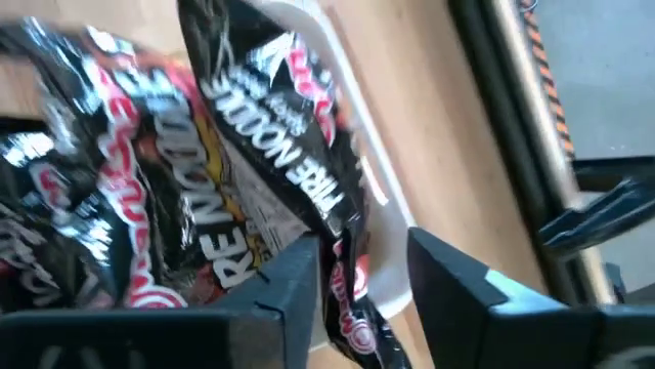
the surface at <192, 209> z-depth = 11 cm
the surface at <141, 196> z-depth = 11 cm
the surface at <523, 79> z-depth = 21 cm
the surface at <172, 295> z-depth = 11 cm
